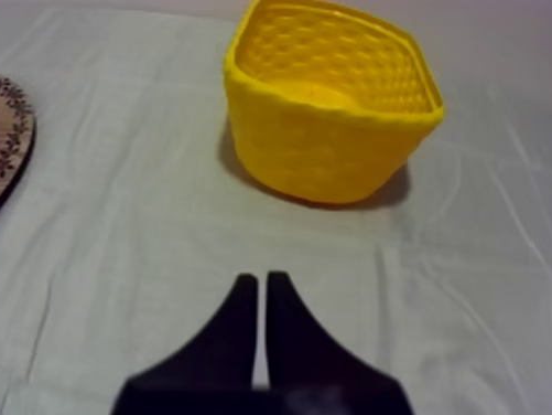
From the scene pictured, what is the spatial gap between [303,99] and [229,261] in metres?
0.128

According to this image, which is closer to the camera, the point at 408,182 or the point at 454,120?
the point at 408,182

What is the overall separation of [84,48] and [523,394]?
60.2 cm

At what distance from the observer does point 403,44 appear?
0.418 m

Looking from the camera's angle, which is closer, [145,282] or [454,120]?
[145,282]

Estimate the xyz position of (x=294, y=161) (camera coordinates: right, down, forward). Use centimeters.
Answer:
(1.4, -3.5, 33.0)

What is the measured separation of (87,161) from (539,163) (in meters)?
0.537

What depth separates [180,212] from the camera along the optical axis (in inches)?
13.21

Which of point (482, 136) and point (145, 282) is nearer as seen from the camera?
point (145, 282)

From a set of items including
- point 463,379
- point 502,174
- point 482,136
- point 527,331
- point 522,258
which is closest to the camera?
point 463,379

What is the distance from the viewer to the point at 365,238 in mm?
352

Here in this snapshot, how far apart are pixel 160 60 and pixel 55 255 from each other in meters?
0.294

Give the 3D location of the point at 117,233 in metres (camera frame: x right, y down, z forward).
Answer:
(-0.121, 0.020, 0.311)

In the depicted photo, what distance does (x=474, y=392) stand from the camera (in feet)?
0.879

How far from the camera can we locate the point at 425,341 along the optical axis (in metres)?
0.293

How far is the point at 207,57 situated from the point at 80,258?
315mm

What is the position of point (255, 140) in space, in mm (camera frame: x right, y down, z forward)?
(-16, -52, 330)

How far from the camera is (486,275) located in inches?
13.63

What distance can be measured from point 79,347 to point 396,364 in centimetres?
21.4

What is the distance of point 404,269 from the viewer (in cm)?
33.6

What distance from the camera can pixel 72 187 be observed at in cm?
33.2

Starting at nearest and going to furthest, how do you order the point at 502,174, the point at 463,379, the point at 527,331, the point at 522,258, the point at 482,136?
the point at 463,379 → the point at 527,331 → the point at 522,258 → the point at 502,174 → the point at 482,136

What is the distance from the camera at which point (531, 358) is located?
0.963ft
